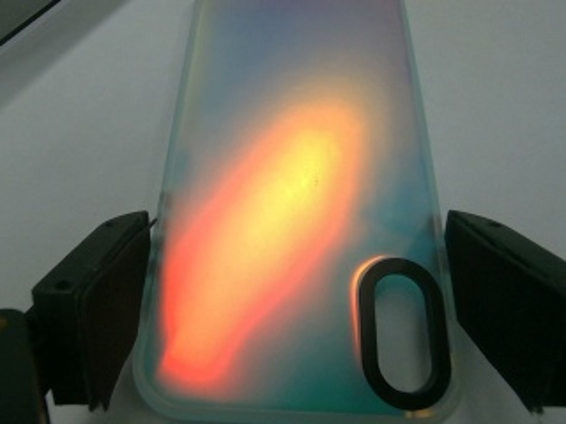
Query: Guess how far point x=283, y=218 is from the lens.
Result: 95 millimeters.
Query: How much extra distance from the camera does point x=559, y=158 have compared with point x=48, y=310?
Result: 66 millimeters.
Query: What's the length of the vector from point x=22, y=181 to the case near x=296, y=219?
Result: 85 millimeters.
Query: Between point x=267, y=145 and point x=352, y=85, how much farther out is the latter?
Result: 26 millimeters.
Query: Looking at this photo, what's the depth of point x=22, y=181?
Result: 110 millimeters.
